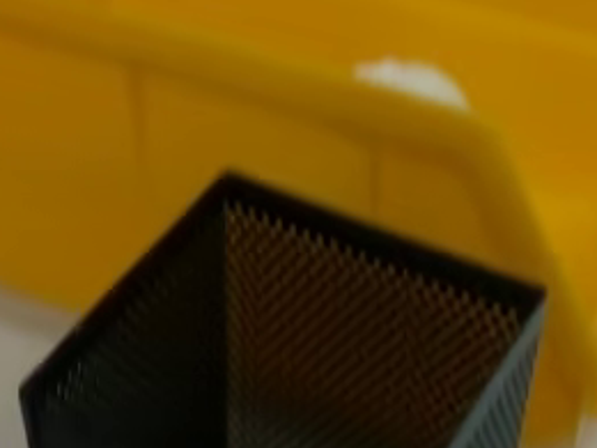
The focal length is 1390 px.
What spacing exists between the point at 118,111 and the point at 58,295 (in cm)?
8.7

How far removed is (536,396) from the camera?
331mm

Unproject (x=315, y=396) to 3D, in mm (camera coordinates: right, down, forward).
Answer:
(4, 39, 317)

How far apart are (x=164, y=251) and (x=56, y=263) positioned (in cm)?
13.1

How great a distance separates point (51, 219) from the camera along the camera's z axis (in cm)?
38.5

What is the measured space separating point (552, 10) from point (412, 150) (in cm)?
13.4

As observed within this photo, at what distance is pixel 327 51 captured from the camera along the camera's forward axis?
456 mm

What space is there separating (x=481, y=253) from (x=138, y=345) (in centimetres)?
8.2

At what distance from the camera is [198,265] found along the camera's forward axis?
292 millimetres

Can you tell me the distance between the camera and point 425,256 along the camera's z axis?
275mm

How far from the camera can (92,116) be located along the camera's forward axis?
34.8 cm

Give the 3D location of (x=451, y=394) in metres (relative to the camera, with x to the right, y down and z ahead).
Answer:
(0.032, 0.036, 0.295)

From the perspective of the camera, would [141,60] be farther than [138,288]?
Yes

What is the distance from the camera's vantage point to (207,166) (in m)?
0.340

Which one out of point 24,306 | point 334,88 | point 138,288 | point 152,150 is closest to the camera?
point 138,288

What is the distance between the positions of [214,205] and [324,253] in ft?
0.082

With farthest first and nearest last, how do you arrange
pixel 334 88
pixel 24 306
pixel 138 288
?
1. pixel 24 306
2. pixel 334 88
3. pixel 138 288

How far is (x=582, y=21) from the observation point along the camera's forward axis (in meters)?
0.419

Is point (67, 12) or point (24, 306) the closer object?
point (67, 12)

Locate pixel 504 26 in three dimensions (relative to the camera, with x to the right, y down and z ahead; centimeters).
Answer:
(6.2, -6.0, 42.8)

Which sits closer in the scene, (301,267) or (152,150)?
(301,267)

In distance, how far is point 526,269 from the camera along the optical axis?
0.303m
